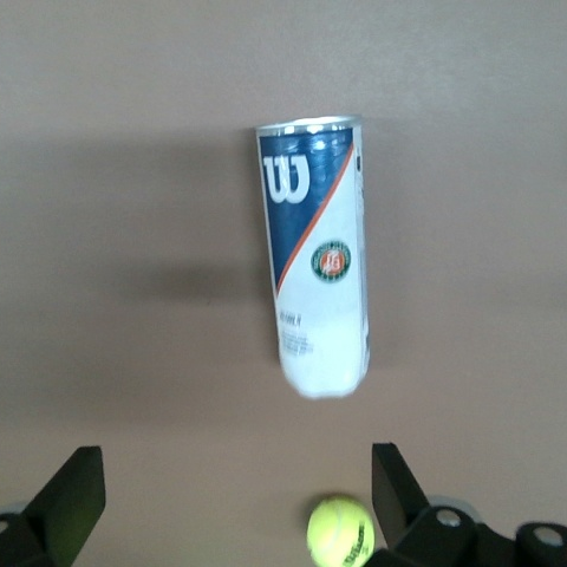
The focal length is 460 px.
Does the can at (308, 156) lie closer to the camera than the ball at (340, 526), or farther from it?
Closer
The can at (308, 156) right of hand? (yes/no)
Yes
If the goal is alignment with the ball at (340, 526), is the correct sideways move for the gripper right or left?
Right
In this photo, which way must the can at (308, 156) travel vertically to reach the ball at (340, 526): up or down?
Down
